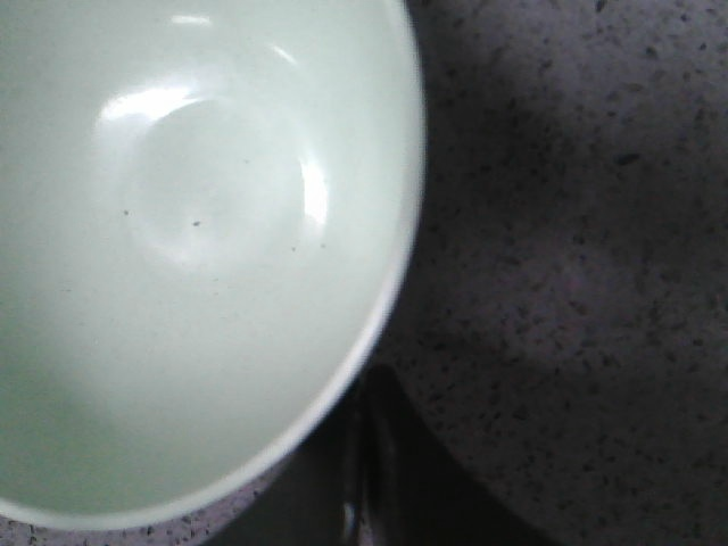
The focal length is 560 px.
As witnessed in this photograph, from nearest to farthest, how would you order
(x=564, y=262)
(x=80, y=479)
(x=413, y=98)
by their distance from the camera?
(x=413, y=98) < (x=80, y=479) < (x=564, y=262)

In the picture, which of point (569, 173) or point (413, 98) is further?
point (569, 173)

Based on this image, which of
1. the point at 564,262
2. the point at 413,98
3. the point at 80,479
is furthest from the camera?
the point at 564,262

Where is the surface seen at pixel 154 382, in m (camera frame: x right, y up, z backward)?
(-0.049, -0.029, -0.134)

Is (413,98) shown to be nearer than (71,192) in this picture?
Yes

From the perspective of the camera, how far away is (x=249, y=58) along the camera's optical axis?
0.138 m

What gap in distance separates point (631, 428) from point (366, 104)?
0.309 ft

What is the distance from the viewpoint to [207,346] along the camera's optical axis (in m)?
0.139

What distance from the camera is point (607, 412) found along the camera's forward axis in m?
0.130

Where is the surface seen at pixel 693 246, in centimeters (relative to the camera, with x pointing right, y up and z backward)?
(7.5, 0.3, -12.7)

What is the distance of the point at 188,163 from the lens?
0.149 m

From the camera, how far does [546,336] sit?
0.439 feet

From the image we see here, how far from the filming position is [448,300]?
0.140m

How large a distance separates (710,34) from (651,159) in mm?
31

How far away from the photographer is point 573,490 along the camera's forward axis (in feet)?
0.431

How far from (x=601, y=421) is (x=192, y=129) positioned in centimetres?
12.4

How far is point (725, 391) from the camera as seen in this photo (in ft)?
0.408

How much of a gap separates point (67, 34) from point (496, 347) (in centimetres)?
12.7

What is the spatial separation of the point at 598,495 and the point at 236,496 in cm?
9.2

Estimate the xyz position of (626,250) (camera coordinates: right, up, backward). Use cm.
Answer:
(6.1, 0.2, -13.0)

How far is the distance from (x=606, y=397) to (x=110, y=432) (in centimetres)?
11.2

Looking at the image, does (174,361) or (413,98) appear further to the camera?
(174,361)

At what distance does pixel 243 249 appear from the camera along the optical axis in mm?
146
